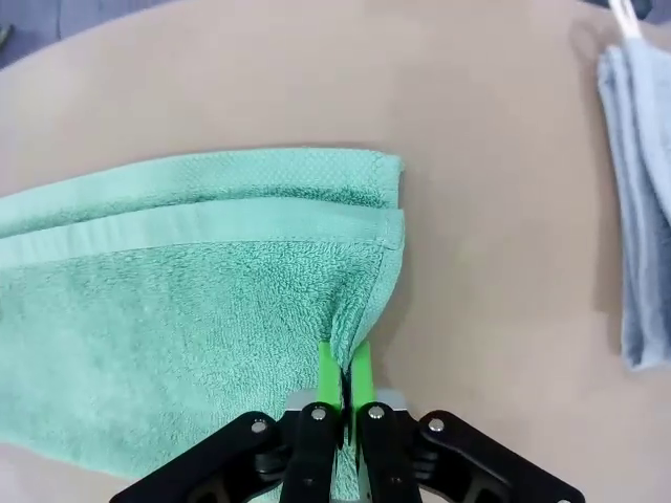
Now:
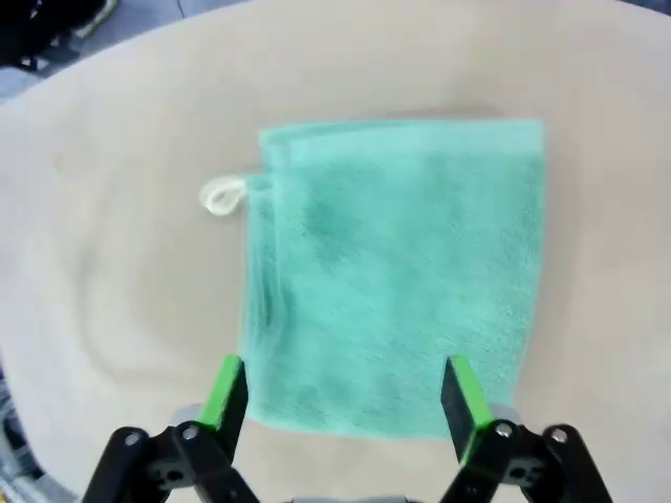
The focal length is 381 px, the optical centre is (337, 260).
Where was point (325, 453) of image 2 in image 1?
[55, 486]
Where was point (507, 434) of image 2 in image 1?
on the gripper
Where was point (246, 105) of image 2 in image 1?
out of view
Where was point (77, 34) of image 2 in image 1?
out of view
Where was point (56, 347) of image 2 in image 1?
out of view
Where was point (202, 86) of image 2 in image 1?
out of view
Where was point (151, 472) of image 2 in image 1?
on the gripper
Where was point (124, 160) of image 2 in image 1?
out of view
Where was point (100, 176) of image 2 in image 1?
out of view
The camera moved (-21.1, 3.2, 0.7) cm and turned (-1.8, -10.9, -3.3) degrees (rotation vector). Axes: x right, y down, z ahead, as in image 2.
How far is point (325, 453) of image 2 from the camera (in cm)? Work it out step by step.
Match in image 1: (55, 486)
Lens distortion: too large to triangulate
Estimated depth ≈ 27.7 cm
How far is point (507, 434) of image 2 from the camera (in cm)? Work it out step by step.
Match in image 1: it moves with the camera, so can't triangulate
Estimated depth ≈ 8.4 cm
